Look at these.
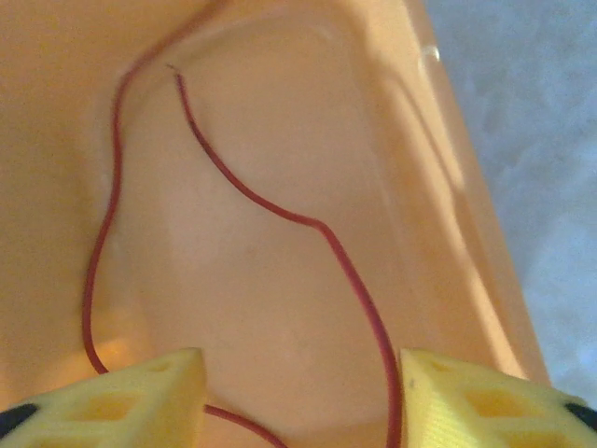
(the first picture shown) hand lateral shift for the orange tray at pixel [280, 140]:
Left by 0.9 centimeters.
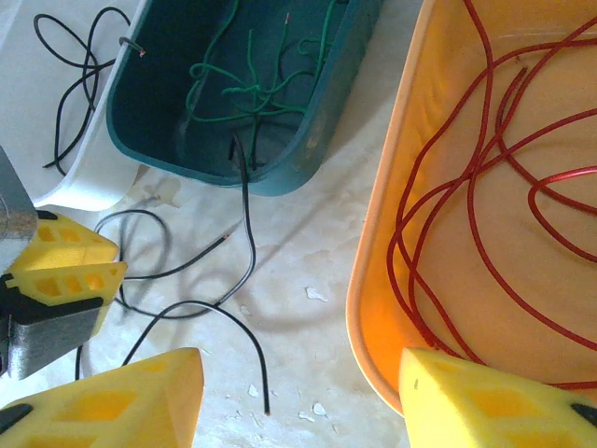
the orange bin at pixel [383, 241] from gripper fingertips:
11.0 centimeters.
